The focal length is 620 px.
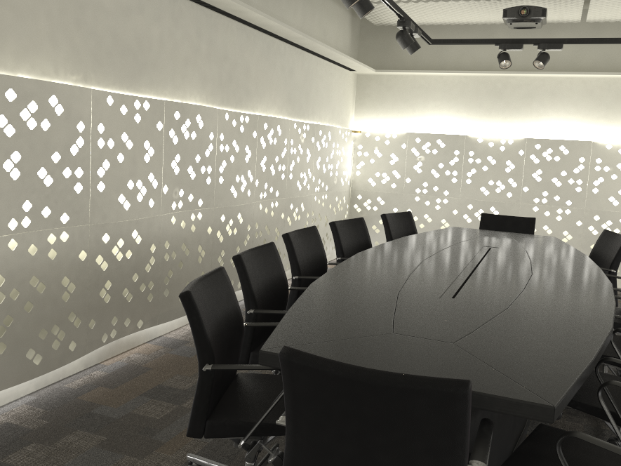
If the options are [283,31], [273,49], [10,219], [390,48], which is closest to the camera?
[10,219]

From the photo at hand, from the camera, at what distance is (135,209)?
3314 millimetres

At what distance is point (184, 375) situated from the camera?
126 inches

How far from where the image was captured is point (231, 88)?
429cm

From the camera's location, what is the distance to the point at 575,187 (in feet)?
19.8

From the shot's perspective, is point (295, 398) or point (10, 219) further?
point (10, 219)

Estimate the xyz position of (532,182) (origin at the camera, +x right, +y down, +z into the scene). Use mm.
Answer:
(2205, -507, 6185)

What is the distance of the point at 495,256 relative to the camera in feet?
11.3

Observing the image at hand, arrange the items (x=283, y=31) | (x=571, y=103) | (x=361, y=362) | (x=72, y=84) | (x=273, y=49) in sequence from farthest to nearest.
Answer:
(x=571, y=103), (x=273, y=49), (x=283, y=31), (x=72, y=84), (x=361, y=362)

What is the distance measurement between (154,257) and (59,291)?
0.73 meters

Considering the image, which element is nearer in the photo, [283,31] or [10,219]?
[10,219]

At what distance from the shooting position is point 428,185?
6575 mm

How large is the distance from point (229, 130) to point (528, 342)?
284 centimetres

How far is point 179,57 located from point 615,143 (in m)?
4.29

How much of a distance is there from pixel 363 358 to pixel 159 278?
7.35 feet

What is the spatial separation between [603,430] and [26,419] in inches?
99.4

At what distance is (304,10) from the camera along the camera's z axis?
210 inches

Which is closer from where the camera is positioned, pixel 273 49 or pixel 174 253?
pixel 174 253

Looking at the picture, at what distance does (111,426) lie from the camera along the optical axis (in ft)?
8.50

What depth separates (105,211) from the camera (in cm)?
310

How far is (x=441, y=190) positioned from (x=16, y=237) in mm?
4719

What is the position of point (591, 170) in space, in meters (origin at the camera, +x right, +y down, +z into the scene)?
(2.70, -0.60, 5.98)

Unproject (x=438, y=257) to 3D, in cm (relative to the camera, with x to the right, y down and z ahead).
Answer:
(67, 13, 328)
